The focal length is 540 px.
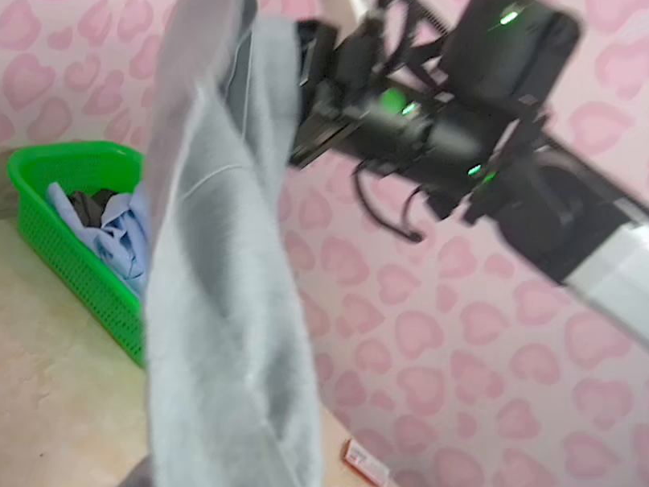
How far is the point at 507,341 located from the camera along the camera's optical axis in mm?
776

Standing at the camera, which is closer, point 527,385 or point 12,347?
point 12,347

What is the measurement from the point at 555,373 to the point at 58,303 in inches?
25.82

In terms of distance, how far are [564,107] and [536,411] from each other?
372 mm

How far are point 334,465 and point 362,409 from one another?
14.6 cm

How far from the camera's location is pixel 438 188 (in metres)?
0.379

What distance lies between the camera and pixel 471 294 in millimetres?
789

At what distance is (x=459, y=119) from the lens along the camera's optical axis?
0.363m

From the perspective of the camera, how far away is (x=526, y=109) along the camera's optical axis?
0.350 m

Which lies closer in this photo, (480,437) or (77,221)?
(77,221)

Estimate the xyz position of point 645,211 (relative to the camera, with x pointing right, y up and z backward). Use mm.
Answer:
(185, 17, -350)

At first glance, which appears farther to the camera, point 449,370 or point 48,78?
point 449,370

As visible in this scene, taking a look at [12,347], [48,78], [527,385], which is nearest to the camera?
[12,347]

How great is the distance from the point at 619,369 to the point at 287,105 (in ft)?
1.953

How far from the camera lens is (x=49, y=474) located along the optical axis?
19.63 inches

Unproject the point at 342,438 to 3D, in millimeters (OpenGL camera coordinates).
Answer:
(20, -269, -803)

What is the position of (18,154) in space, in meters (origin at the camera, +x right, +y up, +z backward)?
(-0.417, 0.112, -0.680)

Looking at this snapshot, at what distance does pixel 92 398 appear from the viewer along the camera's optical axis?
592 millimetres

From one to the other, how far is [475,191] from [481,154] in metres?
0.025

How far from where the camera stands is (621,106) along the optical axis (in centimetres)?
68.8

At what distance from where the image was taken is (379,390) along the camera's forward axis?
0.866 meters

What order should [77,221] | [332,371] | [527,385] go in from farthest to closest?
[332,371] → [527,385] → [77,221]

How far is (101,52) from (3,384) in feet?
1.449
